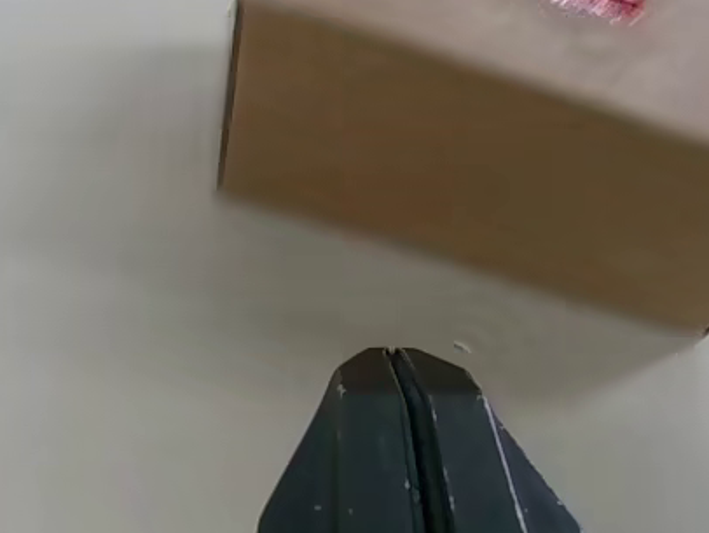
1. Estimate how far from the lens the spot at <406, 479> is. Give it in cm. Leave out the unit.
6.3
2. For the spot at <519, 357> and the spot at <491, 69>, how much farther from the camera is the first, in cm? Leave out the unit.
2.7
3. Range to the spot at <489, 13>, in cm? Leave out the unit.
18.3
